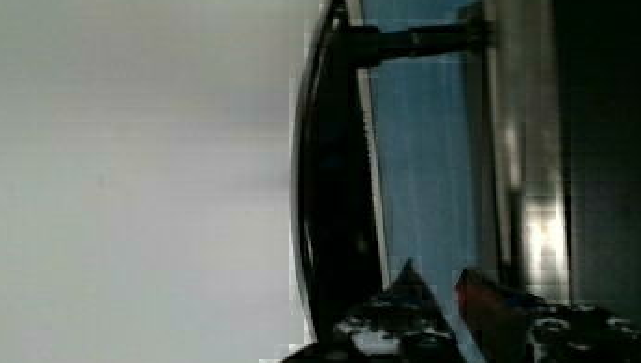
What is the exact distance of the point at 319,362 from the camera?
0.104 meters

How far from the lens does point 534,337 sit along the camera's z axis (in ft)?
0.395

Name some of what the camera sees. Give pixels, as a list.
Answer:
- handle [332,176]
- glass [425,113]

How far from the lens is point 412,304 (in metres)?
0.135

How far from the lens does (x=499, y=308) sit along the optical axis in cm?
14.4

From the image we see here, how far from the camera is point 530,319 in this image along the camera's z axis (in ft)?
0.420

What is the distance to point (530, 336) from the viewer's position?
122mm

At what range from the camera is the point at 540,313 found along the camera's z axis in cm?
13.1

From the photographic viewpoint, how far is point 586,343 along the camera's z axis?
0.109m
